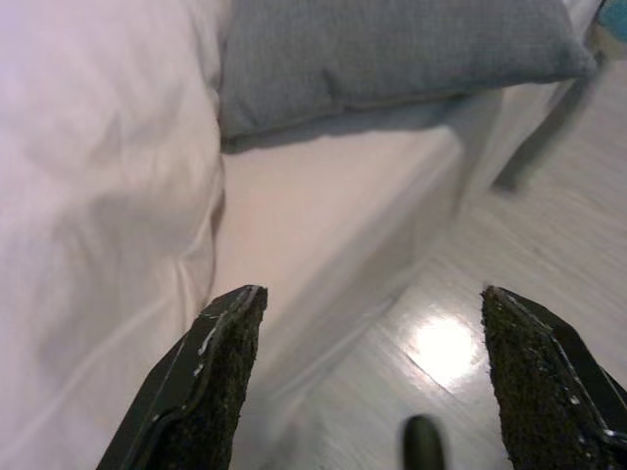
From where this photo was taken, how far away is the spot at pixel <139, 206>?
9.1 in.

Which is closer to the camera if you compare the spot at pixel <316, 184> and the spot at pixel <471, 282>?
The spot at pixel <316, 184>.

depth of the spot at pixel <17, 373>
6.4 in.

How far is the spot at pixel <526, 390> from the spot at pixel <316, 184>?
9.4 in.

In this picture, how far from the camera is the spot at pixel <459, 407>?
25.3 in.

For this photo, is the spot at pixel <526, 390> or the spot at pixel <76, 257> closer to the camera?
The spot at pixel <526, 390>.

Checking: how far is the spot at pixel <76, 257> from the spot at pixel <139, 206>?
1.9 in.

